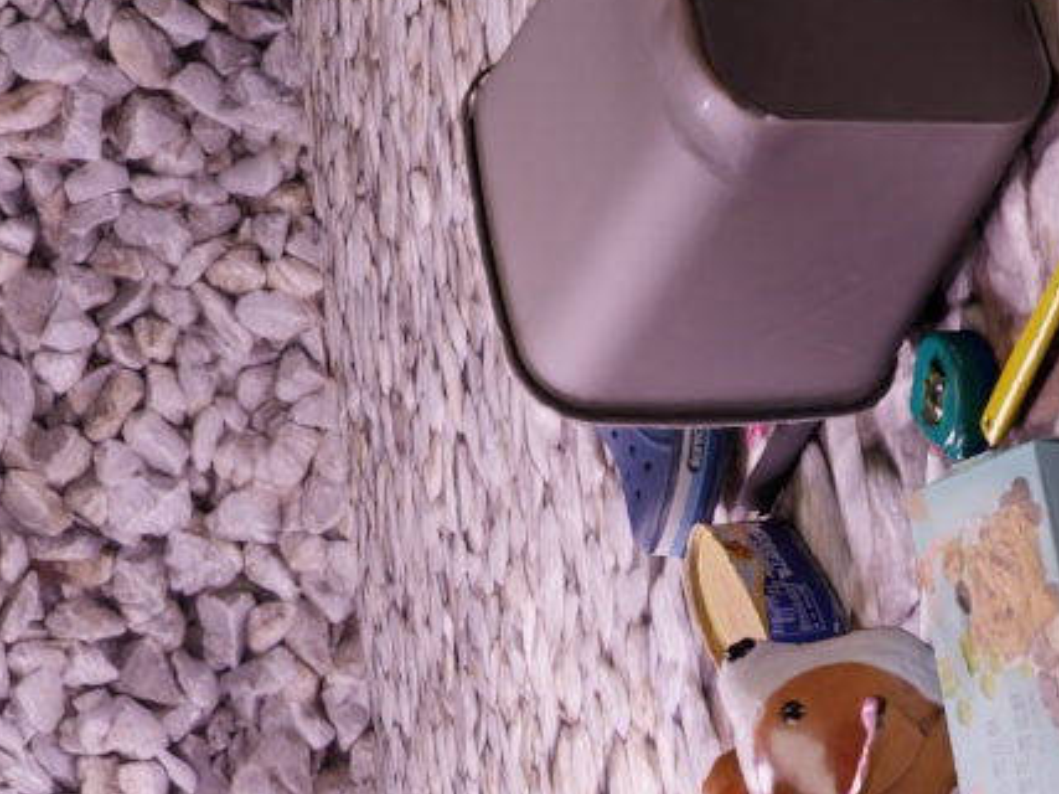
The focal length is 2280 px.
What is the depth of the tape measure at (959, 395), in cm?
99.3
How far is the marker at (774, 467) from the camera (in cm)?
123.2
